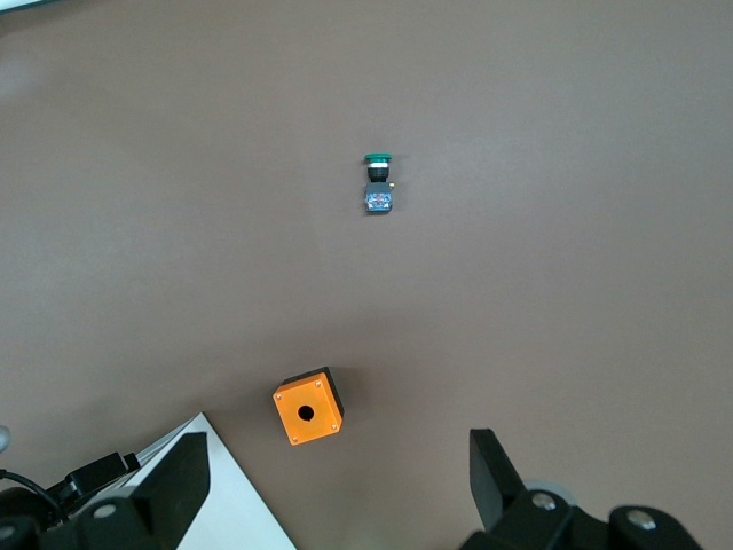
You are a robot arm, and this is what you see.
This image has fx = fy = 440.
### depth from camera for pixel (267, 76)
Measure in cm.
Somewhere near 62.7 cm.

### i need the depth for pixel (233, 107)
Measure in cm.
Roughly 63.5 cm.

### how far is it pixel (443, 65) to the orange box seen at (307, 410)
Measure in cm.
Looks like 51.5 cm.

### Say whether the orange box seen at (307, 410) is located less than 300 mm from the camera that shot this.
No.

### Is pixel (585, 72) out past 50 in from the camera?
No.

